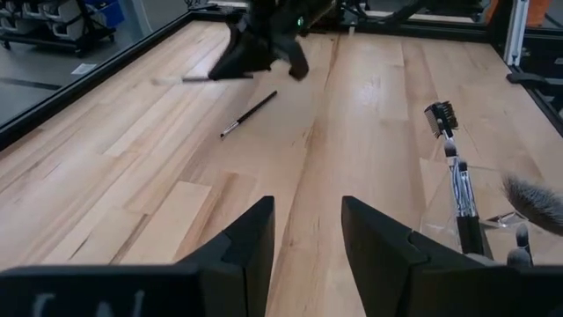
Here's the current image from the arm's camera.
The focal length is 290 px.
Prompt: 0.5 inches forward along the gripper axis — would that still leave it short of the brush seen at (534, 201)? (Y/N)
Response: Y

Prompt: Would lining up on the brush seen at (534, 201) mean heading right? (Y/N)
Response: Y

